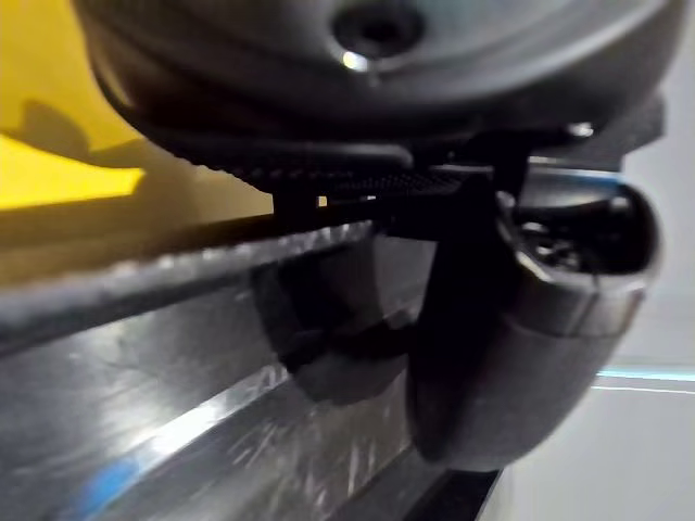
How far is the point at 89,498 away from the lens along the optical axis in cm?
6.3

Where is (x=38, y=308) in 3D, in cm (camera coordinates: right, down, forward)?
(-5.7, 0.5, 5.6)

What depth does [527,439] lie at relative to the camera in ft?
0.21

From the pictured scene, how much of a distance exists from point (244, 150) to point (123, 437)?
0.203 ft

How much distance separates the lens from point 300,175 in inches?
2.55

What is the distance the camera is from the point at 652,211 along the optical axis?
51 mm

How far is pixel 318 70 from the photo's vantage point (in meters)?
0.04

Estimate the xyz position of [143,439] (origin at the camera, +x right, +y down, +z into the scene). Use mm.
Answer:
(-45, 33, 67)

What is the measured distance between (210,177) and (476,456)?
4.76 inches

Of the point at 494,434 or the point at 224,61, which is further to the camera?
the point at 494,434

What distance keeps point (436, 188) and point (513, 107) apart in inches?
1.04

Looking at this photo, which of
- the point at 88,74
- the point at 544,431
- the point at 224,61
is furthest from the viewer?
the point at 88,74

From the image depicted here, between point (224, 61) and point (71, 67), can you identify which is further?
point (71, 67)

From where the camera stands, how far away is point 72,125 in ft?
0.28

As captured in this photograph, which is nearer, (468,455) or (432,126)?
(432,126)

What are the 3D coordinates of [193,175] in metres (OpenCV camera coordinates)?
(-0.059, -0.036, 0.114)

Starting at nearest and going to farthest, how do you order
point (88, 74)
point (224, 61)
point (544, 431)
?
point (224, 61) → point (544, 431) → point (88, 74)

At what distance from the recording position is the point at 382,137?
50 millimetres

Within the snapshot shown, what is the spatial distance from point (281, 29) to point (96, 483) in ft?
0.28

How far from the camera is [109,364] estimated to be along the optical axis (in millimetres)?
63

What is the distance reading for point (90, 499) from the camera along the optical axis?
0.06 meters

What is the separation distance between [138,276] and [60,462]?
0.122 feet

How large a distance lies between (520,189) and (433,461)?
0.200 feet
